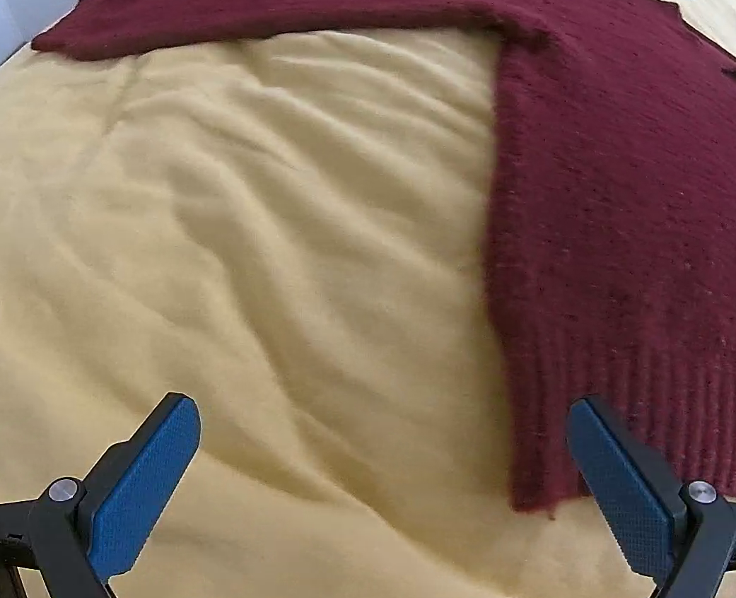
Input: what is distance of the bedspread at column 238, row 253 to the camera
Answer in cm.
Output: 19.5
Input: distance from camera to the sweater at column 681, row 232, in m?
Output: 0.200
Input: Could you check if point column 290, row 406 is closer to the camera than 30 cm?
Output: yes
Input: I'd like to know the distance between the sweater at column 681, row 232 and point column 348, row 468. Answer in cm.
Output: 21.9
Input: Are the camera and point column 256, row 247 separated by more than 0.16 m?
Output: yes
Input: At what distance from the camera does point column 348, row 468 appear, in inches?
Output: 6.6
